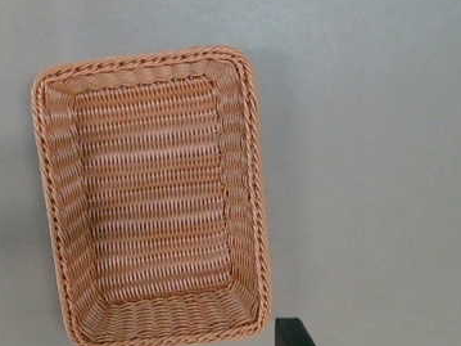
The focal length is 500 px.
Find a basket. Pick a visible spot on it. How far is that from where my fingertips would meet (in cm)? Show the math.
Where the fingertips would meet: at (129, 328), depth ~ 16.4 cm
Basket: at (149, 138), depth ~ 59.6 cm
Ahead = object depth - fingertip depth = 59.6 - 16.4 = 43.2 cm
Right of the fingertips ~ -0.5 cm
Down from the fingertips ~ -7.1 cm
Straight-line distance = sqrt(ahead**2 + right**2 + down**2) = sqrt(43.2**2 + (-0.5)**2 + (-7.1)**2) = 43.8 cm
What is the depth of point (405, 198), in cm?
61.0
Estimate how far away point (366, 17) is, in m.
0.58
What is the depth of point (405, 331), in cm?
63.8
